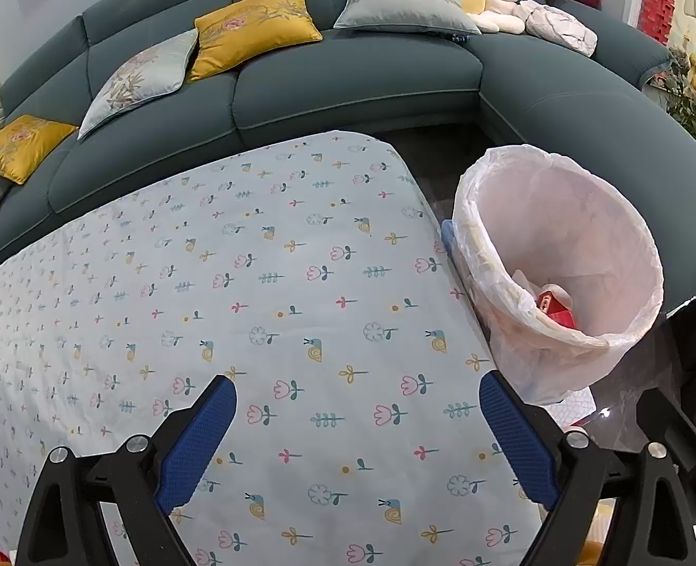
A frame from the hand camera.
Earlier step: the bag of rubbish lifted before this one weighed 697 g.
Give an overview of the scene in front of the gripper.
A flat surface with a pale printed cover fills much of the view, with a lined waste bin beside it on the right. Behind them is a dark teal sofa with yellow and pale cushions on it. Black gripper fingers with blue pads show at the bottom.
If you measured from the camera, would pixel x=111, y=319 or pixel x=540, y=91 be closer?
Checking pixel x=111, y=319 against pixel x=540, y=91, the one with less depth is pixel x=111, y=319.
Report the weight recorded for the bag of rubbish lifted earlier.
697 g
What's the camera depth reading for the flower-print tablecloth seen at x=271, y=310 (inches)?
Seen from the camera, the flower-print tablecloth seen at x=271, y=310 lies at a depth of 10.7 in.
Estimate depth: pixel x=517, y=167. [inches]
From where the picture was taken, pixel x=517, y=167 is about 12.6 in away.
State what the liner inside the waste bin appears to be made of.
Thin, whitish plastic
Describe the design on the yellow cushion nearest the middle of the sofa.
It has an embroidered-looking floral design on it.
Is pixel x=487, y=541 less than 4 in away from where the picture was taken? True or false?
False.
